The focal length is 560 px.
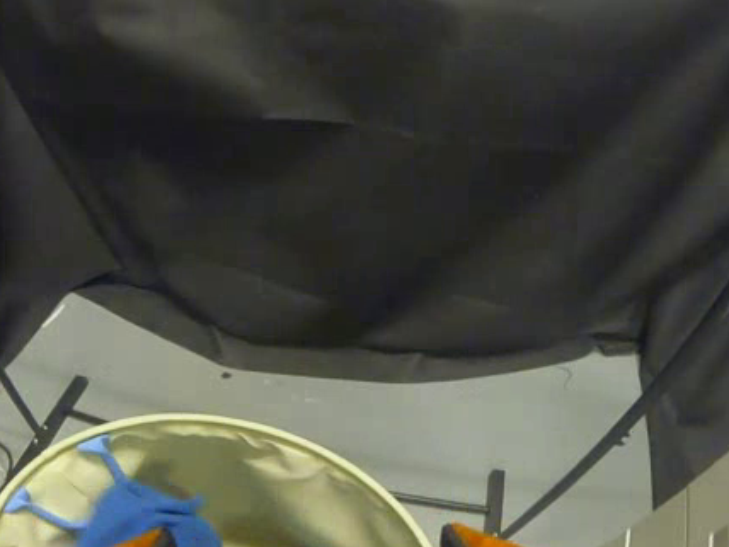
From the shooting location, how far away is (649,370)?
1.188 metres

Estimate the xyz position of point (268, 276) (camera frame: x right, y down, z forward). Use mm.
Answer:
(-198, 8, 1111)

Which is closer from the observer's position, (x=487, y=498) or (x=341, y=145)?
(x=341, y=145)

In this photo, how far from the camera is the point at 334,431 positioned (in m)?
1.126

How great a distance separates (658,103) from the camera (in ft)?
2.618

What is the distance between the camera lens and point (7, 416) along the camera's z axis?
3.128 feet

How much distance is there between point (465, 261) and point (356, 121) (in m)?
0.379

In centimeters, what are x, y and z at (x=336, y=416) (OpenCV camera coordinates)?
(-5.7, 35.4, 115.0)

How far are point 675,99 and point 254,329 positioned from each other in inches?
40.00

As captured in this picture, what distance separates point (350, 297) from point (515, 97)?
0.557 meters

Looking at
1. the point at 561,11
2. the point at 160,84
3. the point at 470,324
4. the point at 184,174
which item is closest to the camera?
the point at 561,11

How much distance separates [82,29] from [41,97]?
0.604ft

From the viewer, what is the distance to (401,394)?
119.4 centimetres

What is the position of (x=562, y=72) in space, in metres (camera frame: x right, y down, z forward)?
(0.319, -0.358, 0.769)

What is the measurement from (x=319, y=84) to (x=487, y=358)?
80.6cm

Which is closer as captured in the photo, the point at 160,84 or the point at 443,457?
the point at 160,84

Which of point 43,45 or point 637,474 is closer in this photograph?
point 43,45

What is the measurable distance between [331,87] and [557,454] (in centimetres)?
96.4

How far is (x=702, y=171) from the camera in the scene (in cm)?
91.3

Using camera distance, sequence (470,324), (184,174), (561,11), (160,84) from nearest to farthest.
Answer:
(561,11), (160,84), (184,174), (470,324)

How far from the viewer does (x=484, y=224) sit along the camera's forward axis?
0.984m

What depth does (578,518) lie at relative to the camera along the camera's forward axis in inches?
36.97

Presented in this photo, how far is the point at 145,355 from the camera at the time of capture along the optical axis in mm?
1190
